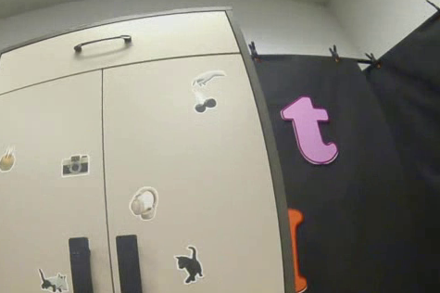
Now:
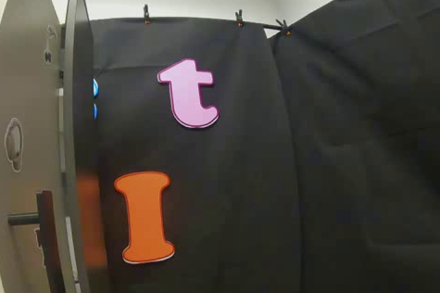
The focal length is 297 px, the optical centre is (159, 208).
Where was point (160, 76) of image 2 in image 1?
[283, 114]
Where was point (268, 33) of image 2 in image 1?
[361, 67]
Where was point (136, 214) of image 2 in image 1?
hidden
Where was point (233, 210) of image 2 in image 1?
[359, 241]
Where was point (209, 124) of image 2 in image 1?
[332, 160]
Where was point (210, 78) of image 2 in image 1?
[325, 114]
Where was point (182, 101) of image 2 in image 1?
[306, 138]
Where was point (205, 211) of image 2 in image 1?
[335, 244]
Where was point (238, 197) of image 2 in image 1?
[363, 228]
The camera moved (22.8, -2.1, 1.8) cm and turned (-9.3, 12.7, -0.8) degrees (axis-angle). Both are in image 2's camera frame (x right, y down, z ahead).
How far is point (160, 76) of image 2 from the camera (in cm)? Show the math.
Same point in image 1: (283, 114)
Lens distortion: too large to triangulate
Depth ≈ 91.6 cm
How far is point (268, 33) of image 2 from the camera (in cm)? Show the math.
Same point in image 1: (361, 67)
Lens distortion: too large to triangulate
Depth ≈ 96.0 cm
